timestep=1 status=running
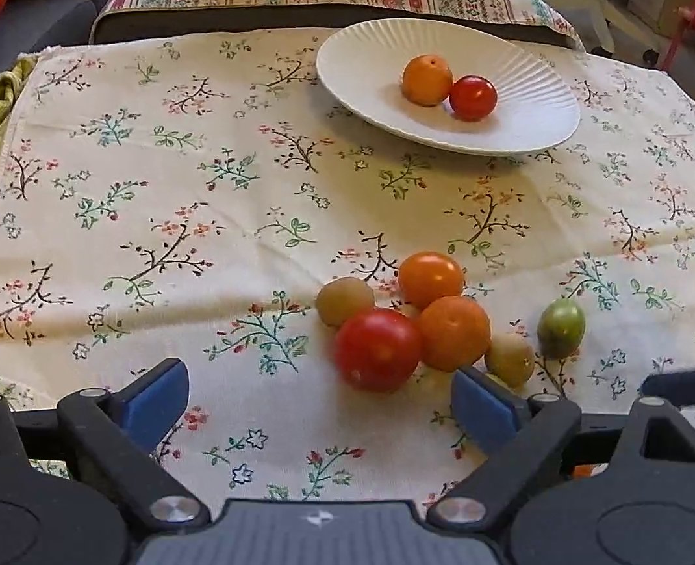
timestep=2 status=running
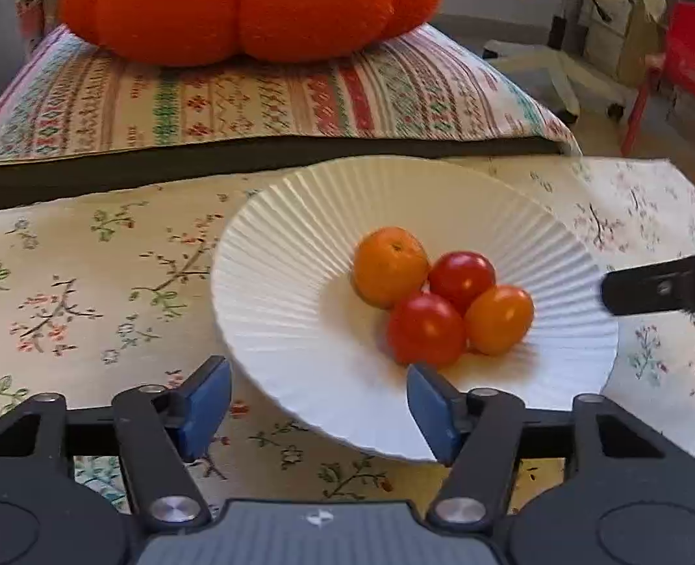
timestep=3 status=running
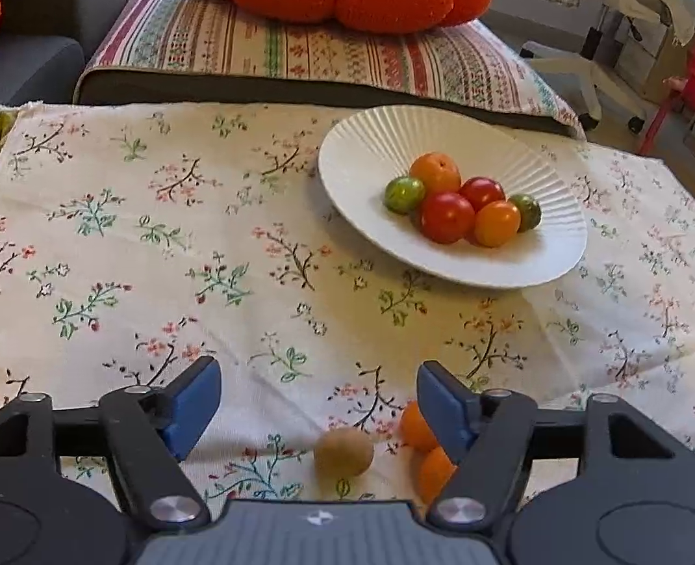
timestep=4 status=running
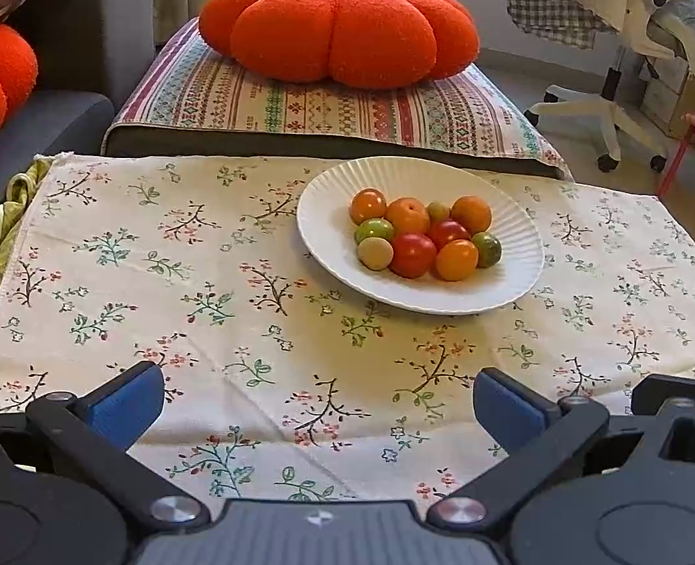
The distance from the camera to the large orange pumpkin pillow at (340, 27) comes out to four hundred sixty-nine millimetres.
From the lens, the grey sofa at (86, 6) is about four hundred eighty-nine millimetres away.
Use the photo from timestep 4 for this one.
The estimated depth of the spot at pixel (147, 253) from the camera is three hundred eighty-three millimetres.
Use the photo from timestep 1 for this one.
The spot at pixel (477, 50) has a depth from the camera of four hundred one millimetres.
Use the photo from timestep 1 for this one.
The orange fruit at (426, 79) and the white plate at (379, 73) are forty-four millimetres apart.
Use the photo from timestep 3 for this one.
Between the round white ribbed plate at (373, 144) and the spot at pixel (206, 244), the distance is one hundred fifty-nine millimetres.
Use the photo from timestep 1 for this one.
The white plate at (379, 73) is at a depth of three hundred seventy-seven millimetres.
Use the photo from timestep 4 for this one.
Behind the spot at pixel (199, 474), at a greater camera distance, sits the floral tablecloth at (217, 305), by ninety-six millimetres.
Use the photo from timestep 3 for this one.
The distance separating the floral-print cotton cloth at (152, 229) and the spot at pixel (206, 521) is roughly two hundred eighty-four millimetres.
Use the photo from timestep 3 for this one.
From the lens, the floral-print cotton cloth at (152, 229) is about three hundred nine millimetres away.
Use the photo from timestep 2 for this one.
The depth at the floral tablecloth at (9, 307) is two hundred thirty-two millimetres.
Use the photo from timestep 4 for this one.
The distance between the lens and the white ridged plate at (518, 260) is three hundred ninety-one millimetres.
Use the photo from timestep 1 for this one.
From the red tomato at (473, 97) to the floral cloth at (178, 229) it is two hundred forty-three millimetres.
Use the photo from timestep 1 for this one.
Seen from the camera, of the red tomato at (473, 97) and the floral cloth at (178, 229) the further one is the red tomato.
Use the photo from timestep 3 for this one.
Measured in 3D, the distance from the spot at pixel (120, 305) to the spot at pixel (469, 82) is four hundred seven millimetres.
